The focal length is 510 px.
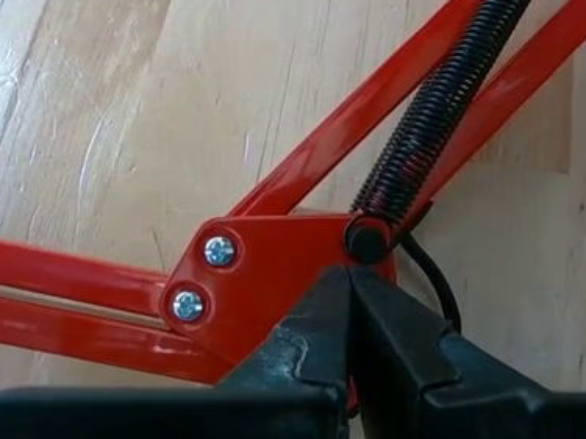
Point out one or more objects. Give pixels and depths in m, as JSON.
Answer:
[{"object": "elbow joint", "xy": [296, 250], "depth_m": 0.112}]

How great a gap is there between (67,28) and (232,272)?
12.4cm

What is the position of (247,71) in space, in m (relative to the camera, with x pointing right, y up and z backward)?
(-0.015, 0.049, -0.165)

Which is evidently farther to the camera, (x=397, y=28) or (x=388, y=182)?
(x=397, y=28)

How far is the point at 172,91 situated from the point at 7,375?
0.324ft

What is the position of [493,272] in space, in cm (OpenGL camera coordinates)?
(5.5, -1.5, -13.8)

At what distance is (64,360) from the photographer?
14.7cm

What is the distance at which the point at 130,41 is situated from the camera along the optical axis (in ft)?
0.574

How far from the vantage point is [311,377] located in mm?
61

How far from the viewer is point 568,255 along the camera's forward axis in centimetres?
13.6

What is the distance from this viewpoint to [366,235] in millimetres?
110

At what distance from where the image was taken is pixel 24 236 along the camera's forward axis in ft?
0.525

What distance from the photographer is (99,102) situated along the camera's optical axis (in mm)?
170

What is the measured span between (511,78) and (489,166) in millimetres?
31

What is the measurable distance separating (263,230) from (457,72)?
0.057 m

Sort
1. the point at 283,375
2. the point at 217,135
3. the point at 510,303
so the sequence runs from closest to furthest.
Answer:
1. the point at 283,375
2. the point at 510,303
3. the point at 217,135

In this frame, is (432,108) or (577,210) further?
(577,210)

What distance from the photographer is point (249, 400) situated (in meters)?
0.036
